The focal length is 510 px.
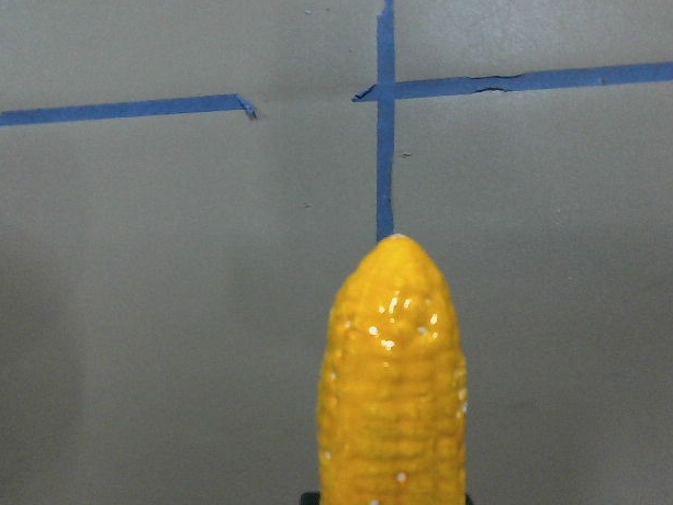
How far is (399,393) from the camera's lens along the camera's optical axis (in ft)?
0.404

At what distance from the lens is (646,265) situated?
0.257 m

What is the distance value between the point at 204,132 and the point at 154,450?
194 mm

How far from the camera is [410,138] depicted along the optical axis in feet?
0.939

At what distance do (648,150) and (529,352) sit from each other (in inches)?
4.79

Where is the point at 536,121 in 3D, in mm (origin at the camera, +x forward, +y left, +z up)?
(273, -108, 71)

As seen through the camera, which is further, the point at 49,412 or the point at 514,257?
the point at 49,412

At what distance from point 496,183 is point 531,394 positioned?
0.113m

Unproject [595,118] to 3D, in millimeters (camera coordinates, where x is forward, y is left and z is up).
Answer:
(267, -137, 71)

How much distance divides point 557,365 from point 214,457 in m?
0.198

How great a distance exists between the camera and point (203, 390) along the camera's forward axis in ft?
0.987

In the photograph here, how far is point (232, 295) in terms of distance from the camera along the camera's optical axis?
0.988 ft

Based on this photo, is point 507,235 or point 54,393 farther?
point 54,393

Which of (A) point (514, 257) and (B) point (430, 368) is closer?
(B) point (430, 368)

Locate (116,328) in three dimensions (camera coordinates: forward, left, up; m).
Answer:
(0.315, 0.136, -0.047)

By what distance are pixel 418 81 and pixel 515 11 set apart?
6.5 centimetres

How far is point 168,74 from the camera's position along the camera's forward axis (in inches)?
12.63

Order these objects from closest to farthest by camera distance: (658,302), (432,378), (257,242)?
(432,378), (658,302), (257,242)

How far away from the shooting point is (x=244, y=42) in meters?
0.312

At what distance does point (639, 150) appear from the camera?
262 millimetres

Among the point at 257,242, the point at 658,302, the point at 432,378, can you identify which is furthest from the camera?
the point at 257,242

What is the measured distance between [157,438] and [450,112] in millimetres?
256

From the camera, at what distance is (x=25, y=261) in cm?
33.2
